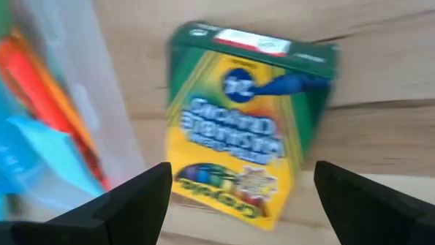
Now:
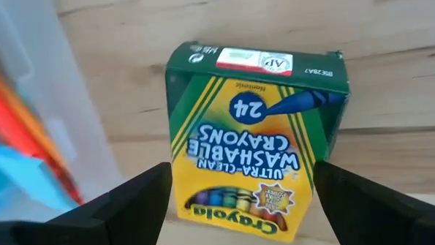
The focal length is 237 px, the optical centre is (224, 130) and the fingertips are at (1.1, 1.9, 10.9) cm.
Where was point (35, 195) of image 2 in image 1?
[61, 173]
